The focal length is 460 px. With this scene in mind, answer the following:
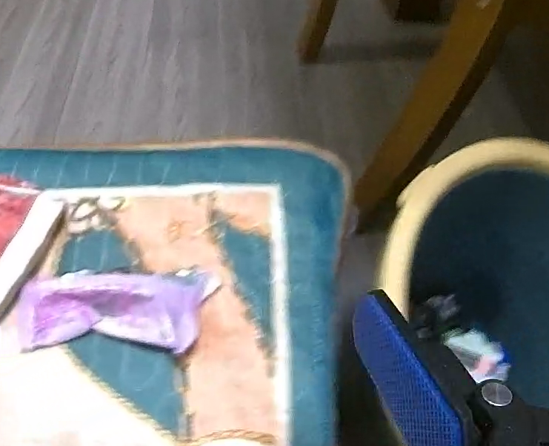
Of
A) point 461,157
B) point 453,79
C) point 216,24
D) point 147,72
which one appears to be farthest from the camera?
point 216,24

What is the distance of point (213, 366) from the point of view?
0.816 feet

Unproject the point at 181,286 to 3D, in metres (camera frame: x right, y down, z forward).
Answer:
(-0.050, 0.035, 0.247)

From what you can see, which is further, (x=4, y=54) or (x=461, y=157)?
(x=4, y=54)

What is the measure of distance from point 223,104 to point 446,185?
44.0cm

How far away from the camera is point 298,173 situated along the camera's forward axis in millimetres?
317

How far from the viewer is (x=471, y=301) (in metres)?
0.452

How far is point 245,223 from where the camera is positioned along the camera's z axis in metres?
0.290

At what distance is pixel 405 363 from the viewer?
0.301ft

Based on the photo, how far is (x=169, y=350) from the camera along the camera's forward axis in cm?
25.2

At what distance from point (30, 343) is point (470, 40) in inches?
14.69

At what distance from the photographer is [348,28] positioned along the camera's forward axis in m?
0.773

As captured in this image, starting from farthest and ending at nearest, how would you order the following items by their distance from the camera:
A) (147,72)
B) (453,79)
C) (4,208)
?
(147,72) → (453,79) → (4,208)

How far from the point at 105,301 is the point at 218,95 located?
485mm

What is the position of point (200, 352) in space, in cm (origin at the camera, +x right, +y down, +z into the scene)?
(-4.0, 7.5, 25.2)

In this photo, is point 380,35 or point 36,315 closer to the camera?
point 36,315

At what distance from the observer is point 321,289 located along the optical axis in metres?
0.277

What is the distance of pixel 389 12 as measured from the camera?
0.803m

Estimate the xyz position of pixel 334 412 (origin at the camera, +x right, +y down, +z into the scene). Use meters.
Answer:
(0.038, 0.109, 0.248)

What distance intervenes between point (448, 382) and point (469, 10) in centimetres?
30.7

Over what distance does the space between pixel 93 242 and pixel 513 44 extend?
35.64 inches

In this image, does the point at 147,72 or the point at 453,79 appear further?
the point at 147,72

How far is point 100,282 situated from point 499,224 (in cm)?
32.4
